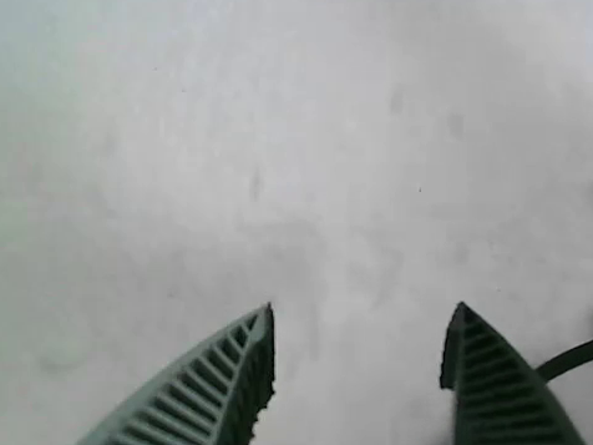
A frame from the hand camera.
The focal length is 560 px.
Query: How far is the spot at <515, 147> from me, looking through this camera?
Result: 0.191m
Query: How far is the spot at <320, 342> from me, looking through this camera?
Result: 0.171m
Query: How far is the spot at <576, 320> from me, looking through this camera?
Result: 0.179m
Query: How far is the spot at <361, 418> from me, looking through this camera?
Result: 0.168m
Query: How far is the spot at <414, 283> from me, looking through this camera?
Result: 0.178m
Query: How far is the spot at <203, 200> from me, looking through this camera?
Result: 0.182m
